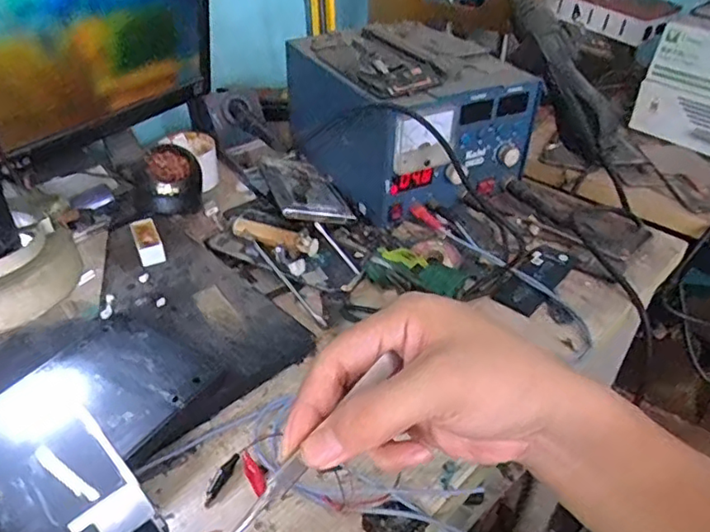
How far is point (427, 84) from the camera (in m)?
0.582
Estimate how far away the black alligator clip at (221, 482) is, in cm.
37.9
